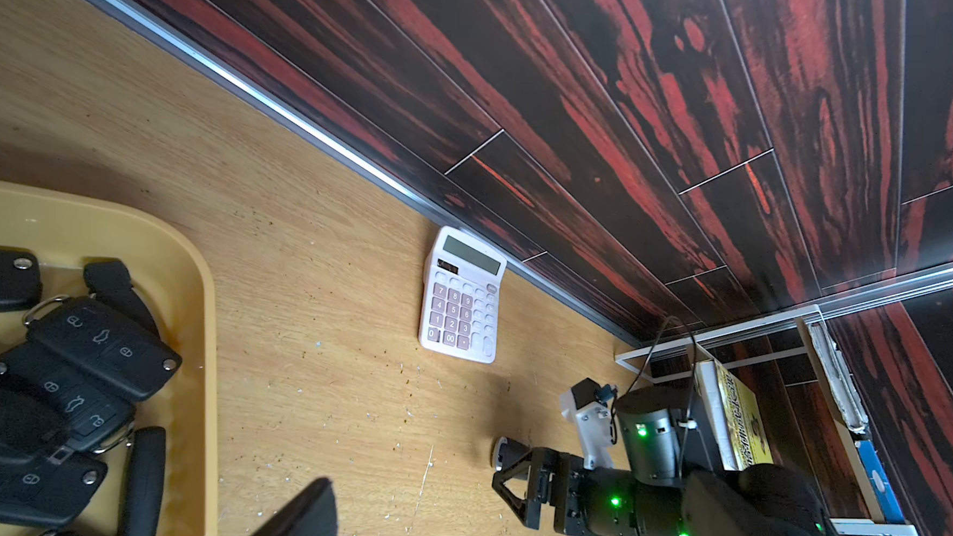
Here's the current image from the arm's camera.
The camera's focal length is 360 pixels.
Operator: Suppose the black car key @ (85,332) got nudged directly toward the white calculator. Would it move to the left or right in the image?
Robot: Right.
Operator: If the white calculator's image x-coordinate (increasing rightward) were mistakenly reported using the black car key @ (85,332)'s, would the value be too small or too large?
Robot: Too small.
